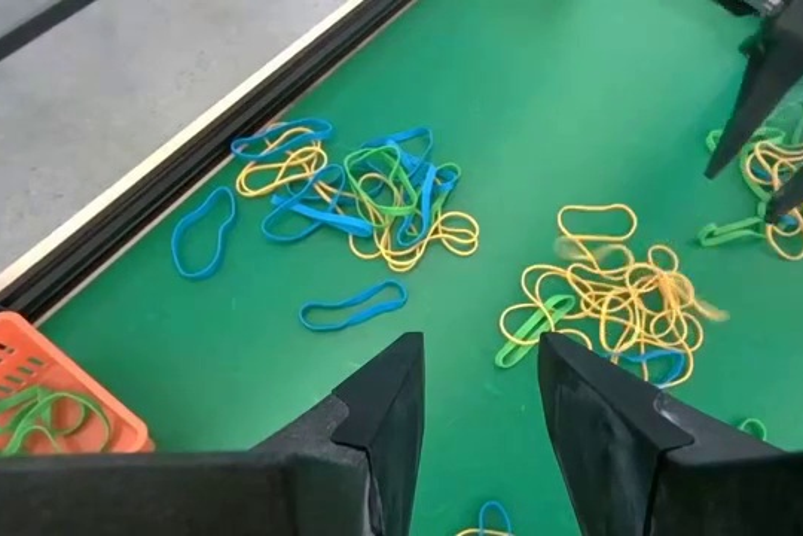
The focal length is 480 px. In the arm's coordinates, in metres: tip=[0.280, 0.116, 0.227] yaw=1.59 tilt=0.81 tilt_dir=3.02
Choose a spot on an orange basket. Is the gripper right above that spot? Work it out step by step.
Orange basket: pixel (11, 359)
Going straight down, the gripper lands at: (404, 453)
Offset right in the image ≈ -0.232 m
Offset up in the image ≈ 0.043 m
Image right, in the arm's axes = (cos(yaw), sin(yaw)) = (cos(1.59), sin(1.59)) = (-0.019, 1.000)
Image up, in the arm's axes = (-sin(yaw), cos(yaw)) = (-1.000, -0.019)
Move = offset right × image right + offset up × image up = -0.232 × (-0.019, 1.000) + 0.043 × (-1.000, -0.019) = (-0.039, -0.233) m
Goal = tip + move = (0.280, 0.116) + (-0.039, -0.233) = (0.241, -0.117) m
Length of the move = √((-0.039)² + (-0.233)²) = 0.236 m
Lined up (within 0.02 m)? 0.236 ≥ 0.02, so no
